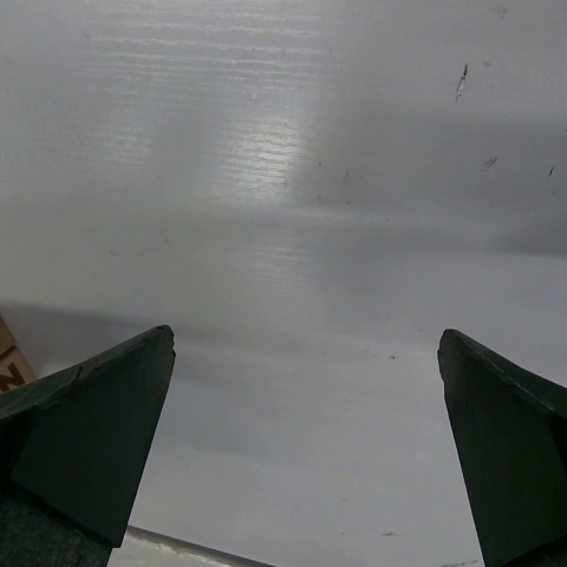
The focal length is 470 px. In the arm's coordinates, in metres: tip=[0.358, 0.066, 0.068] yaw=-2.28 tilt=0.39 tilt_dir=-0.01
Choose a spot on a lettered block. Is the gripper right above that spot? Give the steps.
Lettered block: pixel (11, 371)
Going straight down, the gripper lands at: (343, 255)
Gap right in the picture ≈ -0.208 m
Gap up in the picture ≈ -0.108 m
Picture right, in the arm's axes = (cos(yaw), sin(yaw)) = (cos(-2.28), sin(-2.28)) = (-0.651, -0.759)
Picture up, in the arm's axes = (-sin(yaw), cos(yaw)) = (0.759, -0.651)
Move = gap right * picture right + gap up * picture up = -0.208 * (-0.651, -0.759) + (-0.108) * (0.759, -0.651) = (0.053, 0.228) m
Goal = tip + move = (0.358, 0.066) + (0.053, 0.228) = (0.411, 0.294) m
Length of the move = sqrt(0.053^2 + 0.228^2) = 0.234 m
Lined up (within 0.02 m)? 0.234 >= 0.02, so no
